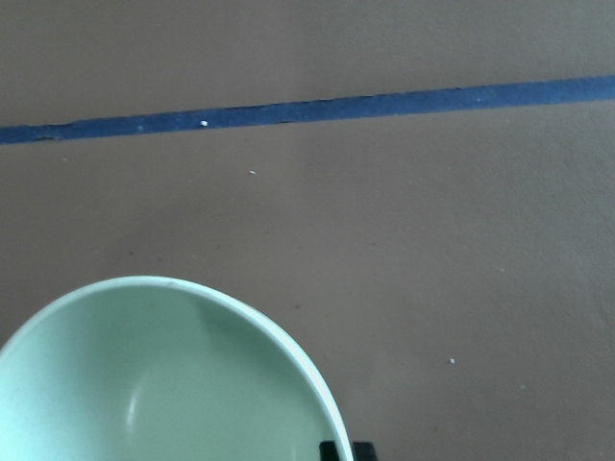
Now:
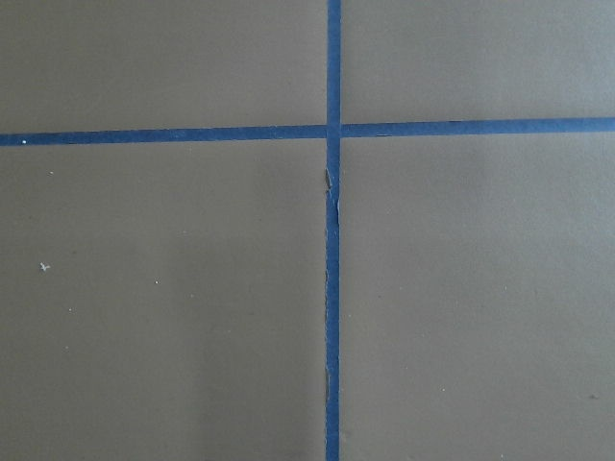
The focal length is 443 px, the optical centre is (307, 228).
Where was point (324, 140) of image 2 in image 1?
out of view
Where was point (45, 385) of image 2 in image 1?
out of view
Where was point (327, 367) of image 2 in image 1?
out of view
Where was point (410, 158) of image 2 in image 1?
out of view
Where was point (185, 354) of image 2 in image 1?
out of view
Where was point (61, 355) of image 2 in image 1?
out of view
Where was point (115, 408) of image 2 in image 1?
out of view
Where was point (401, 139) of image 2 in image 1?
out of view
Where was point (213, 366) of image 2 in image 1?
out of view
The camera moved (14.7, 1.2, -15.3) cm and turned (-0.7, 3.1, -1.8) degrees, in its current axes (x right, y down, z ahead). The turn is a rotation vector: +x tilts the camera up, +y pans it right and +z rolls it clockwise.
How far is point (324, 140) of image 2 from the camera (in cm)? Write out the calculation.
Same point in image 1: out of view, so can't triangulate
Estimated depth ≈ 33.5 cm
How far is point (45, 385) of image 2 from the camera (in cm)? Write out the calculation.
Same point in image 1: out of view, so can't triangulate
Estimated depth ≈ 35.7 cm
